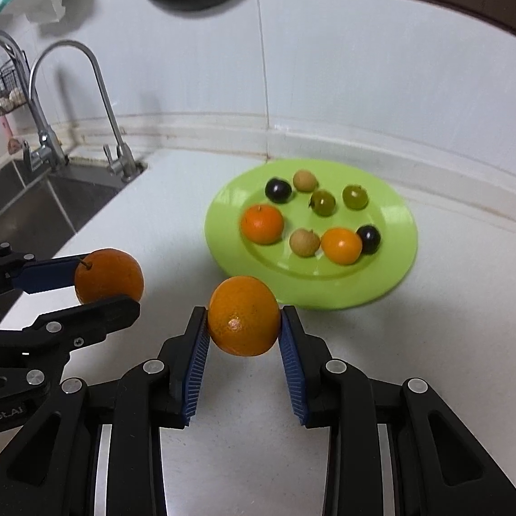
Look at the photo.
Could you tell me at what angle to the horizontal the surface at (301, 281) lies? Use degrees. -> 20°
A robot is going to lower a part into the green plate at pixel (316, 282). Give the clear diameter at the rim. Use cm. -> 20 centimetres
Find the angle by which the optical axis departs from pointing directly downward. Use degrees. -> 41°
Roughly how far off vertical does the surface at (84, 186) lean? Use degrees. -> 89°
